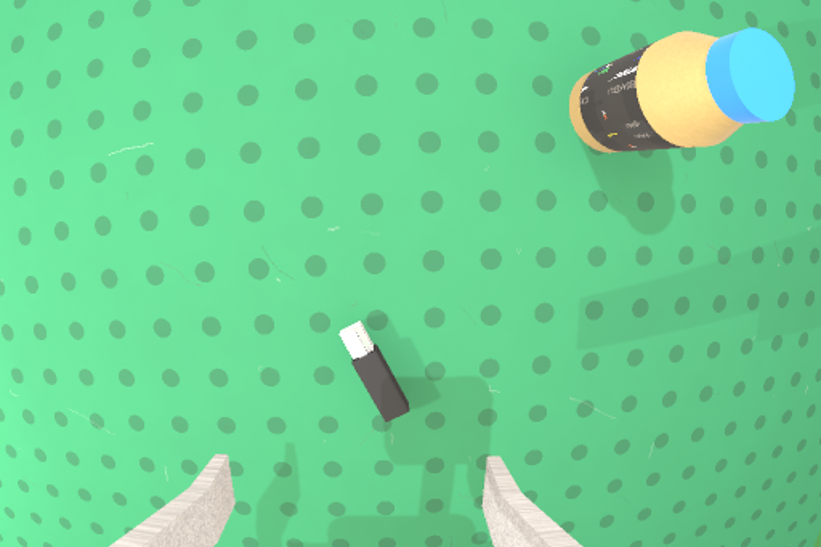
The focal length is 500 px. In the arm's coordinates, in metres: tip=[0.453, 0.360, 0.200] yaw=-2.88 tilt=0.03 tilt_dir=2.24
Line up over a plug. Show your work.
Plug: at (374, 372)
Spot straight below the gripper: (364, 377)
Gap right in the picture ≈ 0.006 m
Gap up in the picture ≈ 0.008 m
Picture right, in the arm's axes = (cos(yaw), sin(yaw)) = (cos(-2.88), sin(-2.88)) = (-0.966, -0.259)
Picture up, in the arm's axes = (-sin(yaw), cos(yaw)) = (0.259, -0.966)
Move = gap right × picture right + gap up × picture up = 0.006 × (-0.966, -0.259) + 0.008 × (0.259, -0.966) = (-0.004, -0.009) m
Target = tip + move = (0.453, 0.360) + (-0.004, -0.009) = (0.449, 0.351) m
Distance to move = √((-0.004)² + (-0.009)²) = 0.010 m
Already lined up (within 0.02 m)? 0.010 < 0.02, so yes
